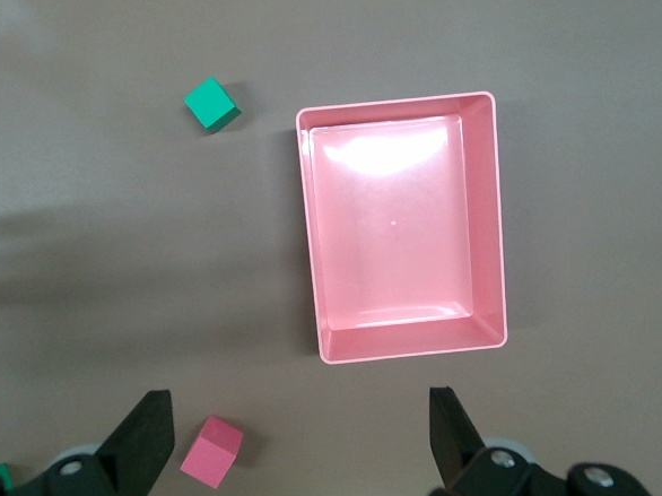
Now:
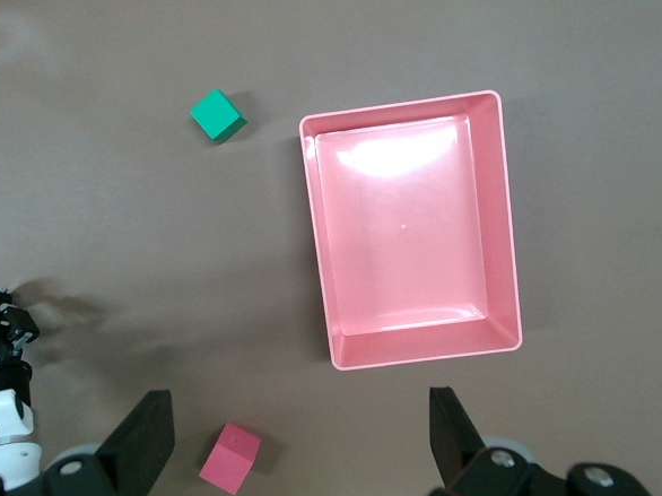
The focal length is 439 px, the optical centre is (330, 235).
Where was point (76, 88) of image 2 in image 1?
[64, 70]
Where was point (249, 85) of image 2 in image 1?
[244, 75]
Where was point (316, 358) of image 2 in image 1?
[303, 352]
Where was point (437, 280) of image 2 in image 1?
[425, 278]
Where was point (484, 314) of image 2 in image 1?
[469, 312]
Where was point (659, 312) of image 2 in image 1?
[635, 314]
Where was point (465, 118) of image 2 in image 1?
[458, 118]
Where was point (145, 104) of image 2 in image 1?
[136, 90]
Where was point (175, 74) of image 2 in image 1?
[169, 60]
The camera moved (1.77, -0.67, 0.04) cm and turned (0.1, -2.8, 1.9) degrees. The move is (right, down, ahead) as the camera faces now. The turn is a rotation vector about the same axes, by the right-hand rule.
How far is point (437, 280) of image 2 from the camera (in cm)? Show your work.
Match in image 1: (425, 278)
Lens distortion: small
Corrected for the turn = (425, 278) rotated by (-0.1, 2.8, -1.9) degrees = (449, 276)
Shift in x = 449 - 437 = 12 px
Pixels from centre = 449 - 330 = 119 px
Depth = (focal length · move right - pixels from centre · move ahead) / shift = (439 · 1.77 - 119 · 0.04) / 12 = (777.03 - 4.76) / 12 = 772.27 / 12 = 64.4 cm
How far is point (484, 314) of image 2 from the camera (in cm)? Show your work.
Match in image 1: (469, 312)
Lens distortion: small
Corrected for the turn = (469, 312) rotated by (-0.1, 2.8, -1.9) degrees = (496, 309)
Shift in x = 496 - 484 = 12 px
Pixels from centre = 496 - 330 = 166 px
Depth = (focal length · move right - pixels from centre · move ahead) / shift = (439 · 1.77 - 166 · 0.04) / 12 = (777.03 - 6.64) / 12 = 770.39 / 12 = 64.2 cm
